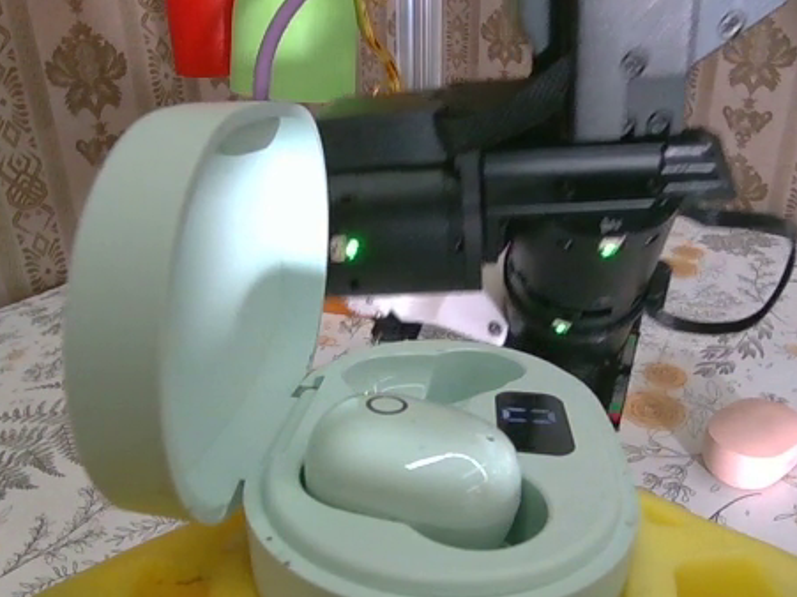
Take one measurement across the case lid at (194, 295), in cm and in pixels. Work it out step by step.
Actual size ≈ 3.7 cm
Endpoints: (166, 514), (220, 103)
Apparent size = sqrt((220 - 166)^2 + (514 - 103)^2) = 415 px
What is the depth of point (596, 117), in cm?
19.2
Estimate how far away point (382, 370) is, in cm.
9.5
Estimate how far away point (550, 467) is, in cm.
6.9
